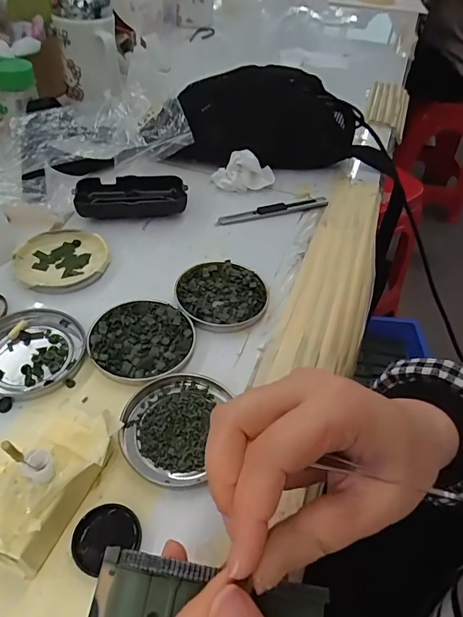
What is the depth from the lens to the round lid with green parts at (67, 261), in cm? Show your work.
Edge pixels: (14, 267), (110, 255)
Actual size across the line of sight ≈ 8.7 cm
Size in the image = √((110 − 14)² + (267 − 255)²) = 97 px
Focal length ≈ 440 px
Depth = focal length × actual size / size in the image = 440 × 8.7 / 97 = 39.5 cm
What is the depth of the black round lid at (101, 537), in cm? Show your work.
Edge pixels: (72, 558), (136, 516)
Actual size across the line of sight ≈ 4.2 cm
Size in the image = √((136 − 72)² + (558 − 516)²) = 77 px
Depth = focal length × actual size / size in the image = 440 × 4.2 / 77 = 24.0 cm
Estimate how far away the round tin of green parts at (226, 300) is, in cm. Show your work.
Edge pixels: (174, 295), (267, 295)
Actual size across the line of sight ≈ 8.0 cm
Size in the image = 267 − 174 = 93 px
Depth = focal length × actual size / size in the image = 440 × 8.0 / 93 = 37.8 cm
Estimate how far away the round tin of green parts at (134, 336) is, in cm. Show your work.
Edge pixels: (87, 340), (194, 340)
Actual size across the line of sight ≈ 8.2 cm
Size in the image = 194 − 87 = 107 px
Depth = focal length × actual size / size in the image = 440 × 8.2 / 107 = 33.7 cm
